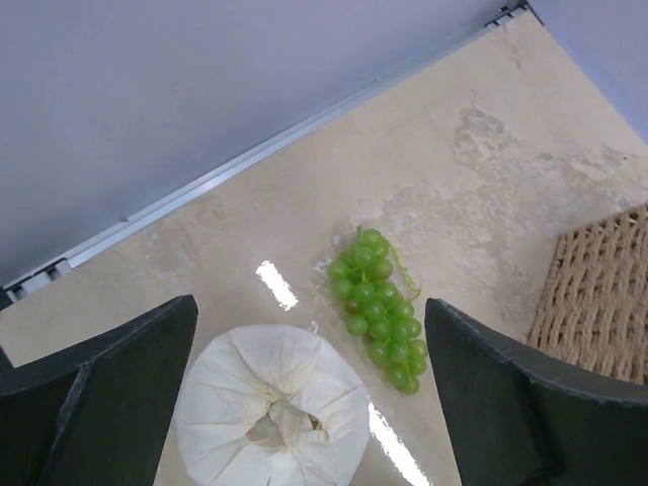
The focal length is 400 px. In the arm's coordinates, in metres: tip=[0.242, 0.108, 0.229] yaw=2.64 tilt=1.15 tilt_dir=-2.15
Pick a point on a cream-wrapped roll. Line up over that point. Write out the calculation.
Cream-wrapped roll: pixel (273, 407)
Going straight down, the gripper lands at: (285, 334)
Error right in the picture ≈ -0.006 m
Error up in the picture ≈ -0.043 m
Picture right, in the arm's axes = (cos(yaw), sin(yaw)) = (cos(2.64), sin(2.64)) = (-0.877, 0.481)
Picture up, in the arm's axes = (-sin(yaw), cos(yaw)) = (-0.481, -0.877)
Move = error right * picture right + error up * picture up = -0.006 * (-0.877, 0.481) + (-0.043) * (-0.481, -0.877) = (0.026, 0.035) m
New position = tip + move = (0.242, 0.108) + (0.026, 0.035) = (0.268, 0.143) m
Distance to move = sqrt(0.026^2 + 0.035^2) = 0.044 m
Lined up already (within 0.02 m)? 0.044 >= 0.02, so no
